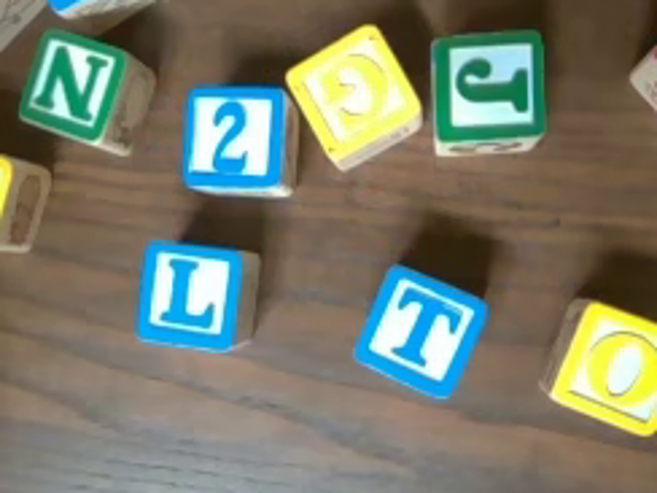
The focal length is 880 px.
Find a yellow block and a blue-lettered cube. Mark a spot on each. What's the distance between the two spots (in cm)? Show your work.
Yellow block: at (626, 359), depth ≈ 23.8 cm
Blue-lettered cube: at (429, 316), depth ≈ 24.9 cm
Offset in the image plane ≈ 5.3 cm
Depth offset = 24.9 − 23.8 = 1.1 cm
Straight-line distance = √(offset in the image plane² + depth offset²) = √(5.3² + 1.1²) = 5.4 cm
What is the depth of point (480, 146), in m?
0.257
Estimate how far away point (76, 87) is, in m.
0.269
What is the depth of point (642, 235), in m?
0.266
